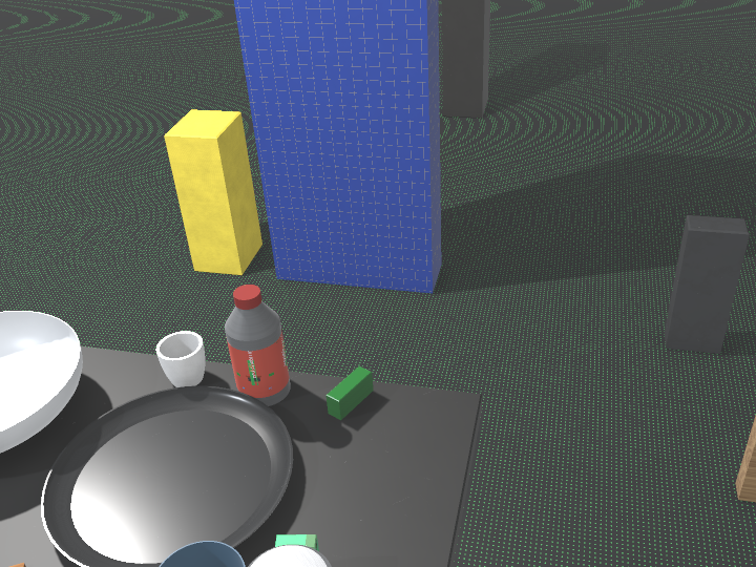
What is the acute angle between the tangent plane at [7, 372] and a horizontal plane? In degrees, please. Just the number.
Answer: 24
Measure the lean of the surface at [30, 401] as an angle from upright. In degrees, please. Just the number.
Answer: 90
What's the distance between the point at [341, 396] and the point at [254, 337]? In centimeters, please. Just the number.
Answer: 12
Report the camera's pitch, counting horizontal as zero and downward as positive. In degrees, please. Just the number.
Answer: 35
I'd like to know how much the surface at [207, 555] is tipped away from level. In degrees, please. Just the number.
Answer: 90
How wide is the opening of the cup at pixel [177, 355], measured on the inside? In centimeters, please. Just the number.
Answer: 5
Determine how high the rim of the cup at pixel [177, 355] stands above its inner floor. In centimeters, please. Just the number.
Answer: 5
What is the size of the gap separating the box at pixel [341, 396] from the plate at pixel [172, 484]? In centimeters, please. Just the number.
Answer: 6
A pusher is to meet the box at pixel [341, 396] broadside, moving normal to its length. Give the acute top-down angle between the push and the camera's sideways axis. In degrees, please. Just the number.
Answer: 40
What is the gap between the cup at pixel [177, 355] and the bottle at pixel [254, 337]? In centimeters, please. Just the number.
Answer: 4
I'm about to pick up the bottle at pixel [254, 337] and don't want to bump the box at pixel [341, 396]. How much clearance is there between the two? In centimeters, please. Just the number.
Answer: 6
